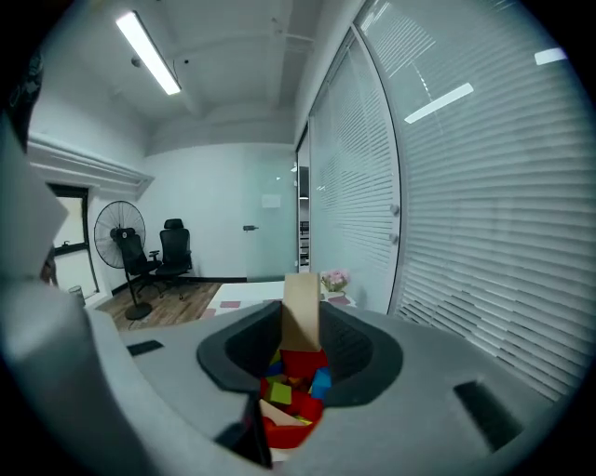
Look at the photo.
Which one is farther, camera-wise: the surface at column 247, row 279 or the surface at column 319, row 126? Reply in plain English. The surface at column 247, row 279 is farther.
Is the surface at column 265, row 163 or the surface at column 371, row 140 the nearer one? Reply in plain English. The surface at column 371, row 140 is the nearer one.
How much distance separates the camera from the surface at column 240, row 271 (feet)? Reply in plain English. 7.6 feet, roughly.
